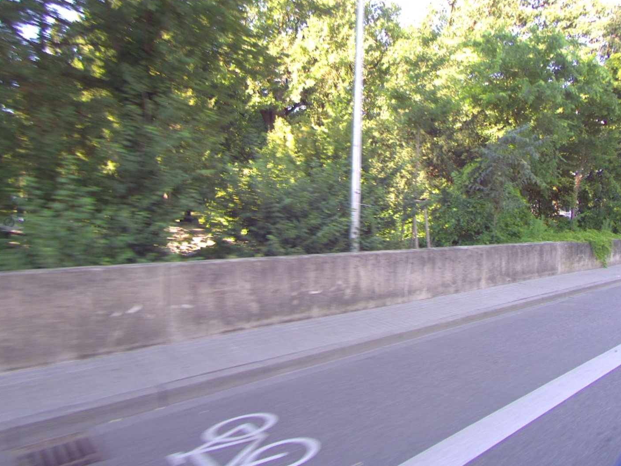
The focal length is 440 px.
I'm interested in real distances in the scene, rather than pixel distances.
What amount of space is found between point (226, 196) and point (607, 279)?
355 inches

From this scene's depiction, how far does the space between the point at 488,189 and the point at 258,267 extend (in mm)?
8623

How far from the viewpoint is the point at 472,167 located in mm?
12737

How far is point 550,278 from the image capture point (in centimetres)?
984

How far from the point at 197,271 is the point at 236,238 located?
5.04 ft

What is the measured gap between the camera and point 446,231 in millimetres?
12545

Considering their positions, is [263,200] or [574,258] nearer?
[263,200]

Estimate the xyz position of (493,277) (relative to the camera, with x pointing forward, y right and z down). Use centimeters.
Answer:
(872, 360, 83)

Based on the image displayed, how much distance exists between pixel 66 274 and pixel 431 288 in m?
5.53

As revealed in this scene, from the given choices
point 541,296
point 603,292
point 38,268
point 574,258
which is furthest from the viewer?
point 574,258

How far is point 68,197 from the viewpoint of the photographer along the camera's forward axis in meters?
4.80

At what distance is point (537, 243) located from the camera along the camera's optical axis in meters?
9.88

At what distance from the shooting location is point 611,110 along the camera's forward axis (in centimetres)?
1531

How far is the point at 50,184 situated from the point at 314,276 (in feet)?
10.9

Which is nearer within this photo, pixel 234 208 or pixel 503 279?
pixel 234 208

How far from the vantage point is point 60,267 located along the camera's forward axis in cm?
403

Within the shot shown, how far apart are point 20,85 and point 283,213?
354 centimetres

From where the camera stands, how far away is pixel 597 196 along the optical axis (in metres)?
20.6

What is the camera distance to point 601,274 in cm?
1067

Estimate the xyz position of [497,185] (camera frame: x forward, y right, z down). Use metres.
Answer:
(11.68, 4.97, -1.23)

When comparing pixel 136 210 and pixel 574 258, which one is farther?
pixel 574 258

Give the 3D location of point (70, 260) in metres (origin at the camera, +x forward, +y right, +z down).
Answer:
(4.73, -2.63, 0.29)

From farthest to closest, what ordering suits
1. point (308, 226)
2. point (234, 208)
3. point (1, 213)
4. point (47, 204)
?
1. point (308, 226)
2. point (234, 208)
3. point (1, 213)
4. point (47, 204)
